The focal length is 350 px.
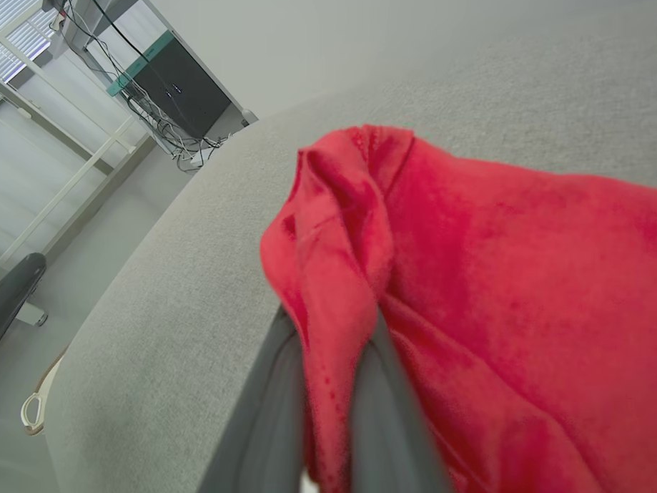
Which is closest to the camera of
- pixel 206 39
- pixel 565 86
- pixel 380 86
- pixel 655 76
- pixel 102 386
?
pixel 655 76

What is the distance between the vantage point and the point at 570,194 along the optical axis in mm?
143

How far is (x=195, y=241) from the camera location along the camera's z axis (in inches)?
12.67

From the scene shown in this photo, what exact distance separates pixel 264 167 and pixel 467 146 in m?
0.20

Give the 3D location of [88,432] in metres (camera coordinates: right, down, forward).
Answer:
(-0.170, 0.132, 0.244)

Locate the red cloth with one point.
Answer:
(519,290)

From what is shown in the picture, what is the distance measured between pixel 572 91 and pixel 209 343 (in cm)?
26.6

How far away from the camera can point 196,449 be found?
183 mm

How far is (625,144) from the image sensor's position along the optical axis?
0.513 feet

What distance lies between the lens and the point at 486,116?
0.22 metres

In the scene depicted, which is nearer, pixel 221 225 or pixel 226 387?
pixel 226 387

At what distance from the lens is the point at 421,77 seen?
31.6 cm

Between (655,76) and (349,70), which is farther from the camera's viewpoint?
(349,70)

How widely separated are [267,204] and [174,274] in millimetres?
102

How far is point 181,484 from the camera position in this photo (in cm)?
17.7

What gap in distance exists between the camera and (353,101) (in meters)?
0.35

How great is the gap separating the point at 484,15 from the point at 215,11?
1.838ft

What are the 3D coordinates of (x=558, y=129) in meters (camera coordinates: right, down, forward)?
(0.123, -0.063, 0.183)
